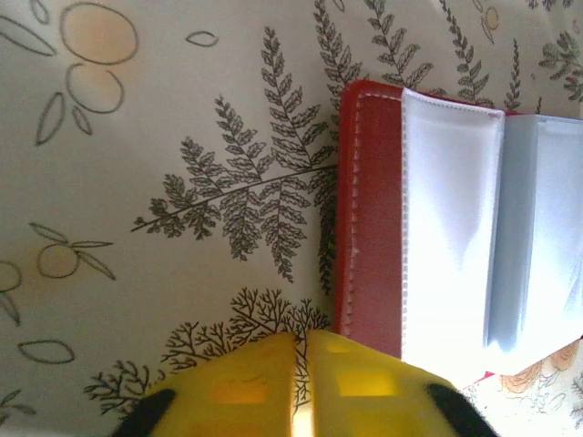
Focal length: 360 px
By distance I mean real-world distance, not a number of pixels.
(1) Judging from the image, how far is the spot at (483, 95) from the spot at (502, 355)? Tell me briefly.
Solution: Best guess: 0.097 m.
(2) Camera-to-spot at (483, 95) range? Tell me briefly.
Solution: Its depth is about 0.126 m.
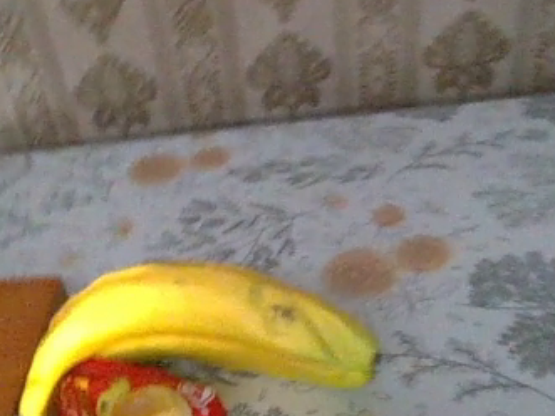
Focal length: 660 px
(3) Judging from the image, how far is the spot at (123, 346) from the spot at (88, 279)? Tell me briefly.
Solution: Best guess: 0.097 m.
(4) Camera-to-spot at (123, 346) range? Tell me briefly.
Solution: Its depth is about 0.306 m.
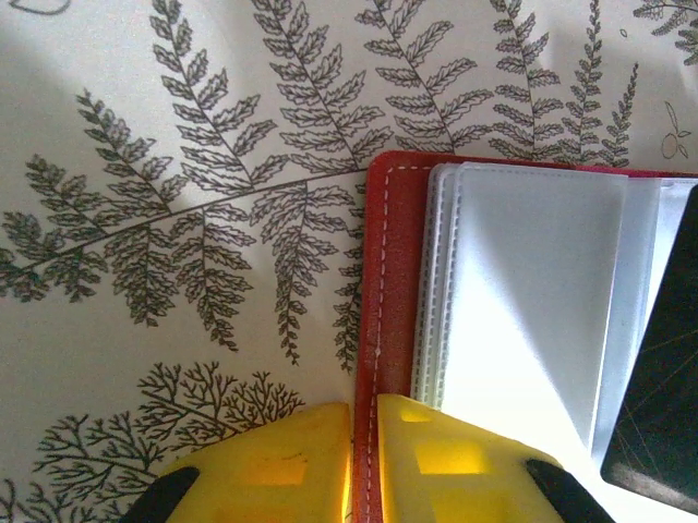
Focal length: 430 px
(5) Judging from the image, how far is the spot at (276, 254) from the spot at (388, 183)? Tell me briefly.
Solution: Best guess: 0.027 m.
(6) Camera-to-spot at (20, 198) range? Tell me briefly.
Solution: Its depth is about 0.062 m.
